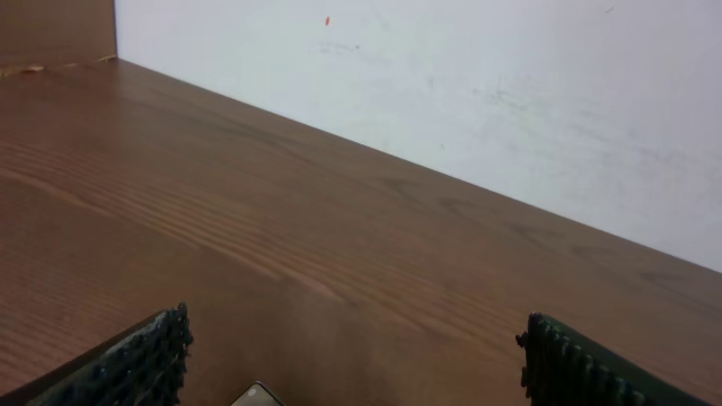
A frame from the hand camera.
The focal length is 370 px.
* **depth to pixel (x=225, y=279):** 30.4 cm
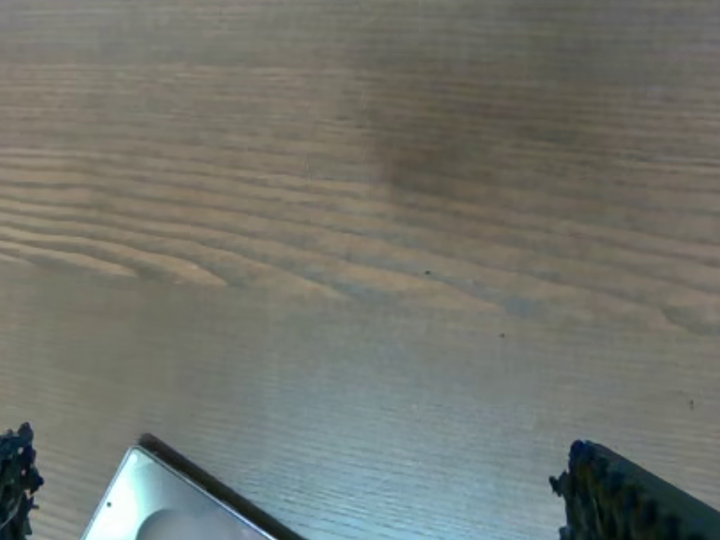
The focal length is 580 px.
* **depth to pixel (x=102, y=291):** 35.4 cm
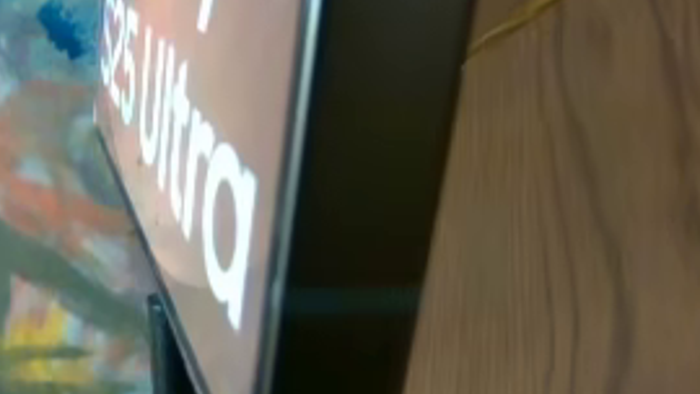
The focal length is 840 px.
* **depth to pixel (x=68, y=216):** 96.6 cm
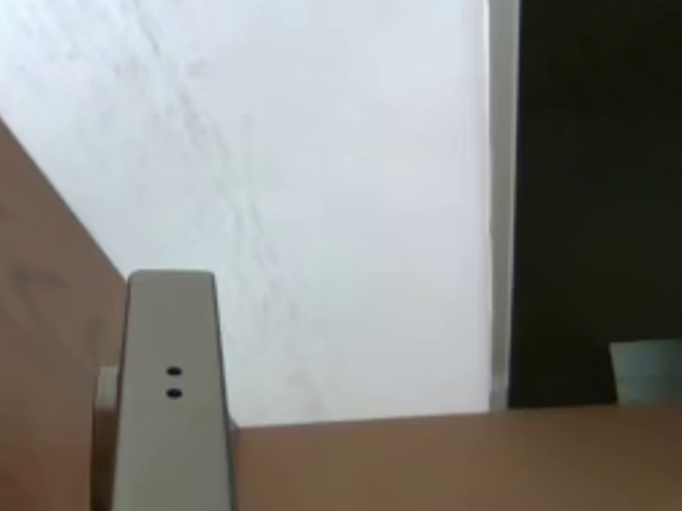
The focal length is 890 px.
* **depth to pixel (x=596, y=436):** 121.9 cm
